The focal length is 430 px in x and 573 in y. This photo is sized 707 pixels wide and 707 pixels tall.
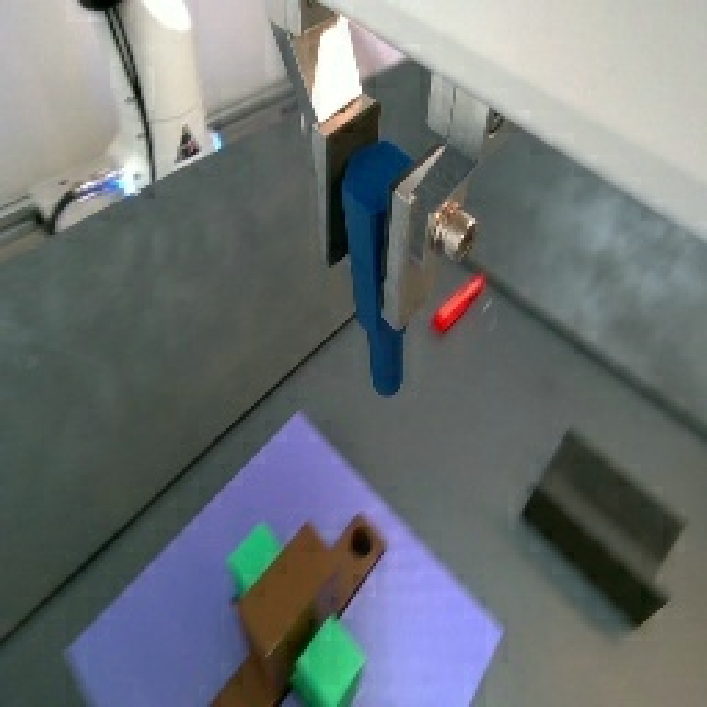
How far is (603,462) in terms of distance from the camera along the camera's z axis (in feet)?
1.46

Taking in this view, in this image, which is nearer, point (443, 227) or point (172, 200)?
point (443, 227)

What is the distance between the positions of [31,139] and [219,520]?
0.76m

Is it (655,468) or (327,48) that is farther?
(655,468)

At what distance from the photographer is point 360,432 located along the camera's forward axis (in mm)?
491

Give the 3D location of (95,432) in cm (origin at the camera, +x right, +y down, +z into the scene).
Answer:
(-23.2, 5.3, 39.9)

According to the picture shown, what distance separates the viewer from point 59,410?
1.258 ft

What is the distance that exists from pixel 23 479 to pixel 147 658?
0.17 meters

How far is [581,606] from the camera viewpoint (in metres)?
0.40

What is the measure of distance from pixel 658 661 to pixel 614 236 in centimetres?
38.2

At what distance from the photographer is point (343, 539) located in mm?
355

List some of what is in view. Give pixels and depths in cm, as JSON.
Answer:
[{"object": "purple board", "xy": [194, 622], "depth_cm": 32.4}, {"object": "red peg", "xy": [457, 299], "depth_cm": 58.9}, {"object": "dark fixture", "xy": [608, 520], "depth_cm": 43.9}]

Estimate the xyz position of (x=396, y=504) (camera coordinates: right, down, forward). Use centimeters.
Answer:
(5.3, 11.4, 44.6)

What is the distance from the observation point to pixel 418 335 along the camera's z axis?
0.58 meters

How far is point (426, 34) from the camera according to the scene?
7.7cm

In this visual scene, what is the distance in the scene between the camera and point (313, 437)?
0.42 metres

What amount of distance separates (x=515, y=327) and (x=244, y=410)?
1.222 ft

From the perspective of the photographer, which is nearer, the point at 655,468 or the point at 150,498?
the point at 150,498
